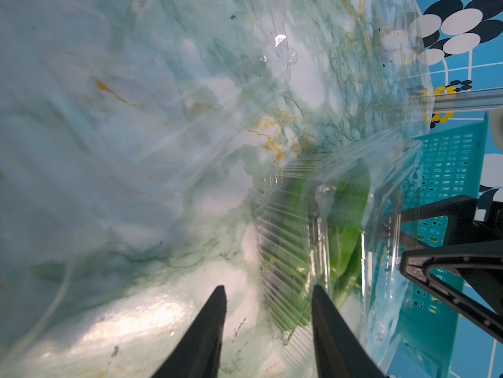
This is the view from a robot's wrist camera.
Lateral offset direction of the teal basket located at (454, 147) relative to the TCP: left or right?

Right

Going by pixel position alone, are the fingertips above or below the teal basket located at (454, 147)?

Below

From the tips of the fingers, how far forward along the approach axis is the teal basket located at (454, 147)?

Around 23.6 cm

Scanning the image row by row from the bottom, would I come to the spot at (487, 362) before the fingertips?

Yes

